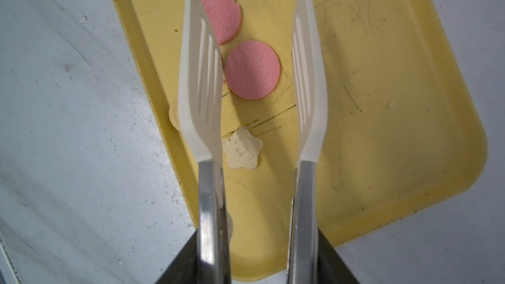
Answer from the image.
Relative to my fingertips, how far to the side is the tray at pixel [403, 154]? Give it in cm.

11.4 cm right

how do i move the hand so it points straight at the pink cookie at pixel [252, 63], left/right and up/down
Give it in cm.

0.5 cm left, then 6.5 cm up

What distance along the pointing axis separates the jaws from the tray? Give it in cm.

6.2 cm

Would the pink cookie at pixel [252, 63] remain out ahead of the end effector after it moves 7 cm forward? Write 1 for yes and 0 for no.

1

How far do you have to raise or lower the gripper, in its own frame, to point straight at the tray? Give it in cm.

0.5 cm up

